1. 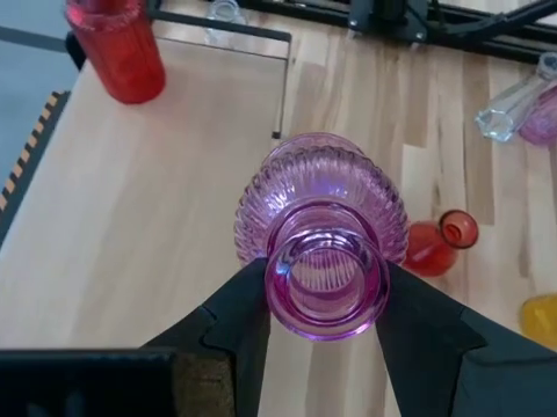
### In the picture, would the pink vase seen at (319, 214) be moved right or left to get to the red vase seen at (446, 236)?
Right

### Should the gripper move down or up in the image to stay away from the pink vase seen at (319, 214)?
Down

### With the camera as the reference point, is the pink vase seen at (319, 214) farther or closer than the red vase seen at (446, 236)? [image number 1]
Closer

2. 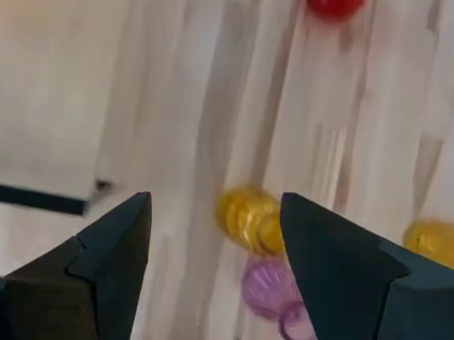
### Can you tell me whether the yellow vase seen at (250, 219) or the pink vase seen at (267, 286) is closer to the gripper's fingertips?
The yellow vase

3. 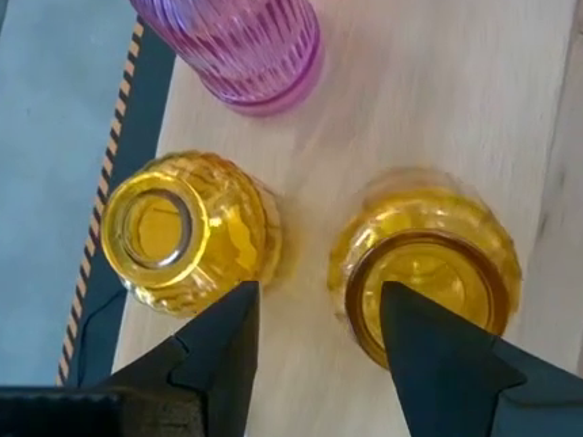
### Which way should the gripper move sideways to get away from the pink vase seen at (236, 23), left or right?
Right

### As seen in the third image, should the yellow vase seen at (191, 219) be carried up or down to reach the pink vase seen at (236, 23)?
Up

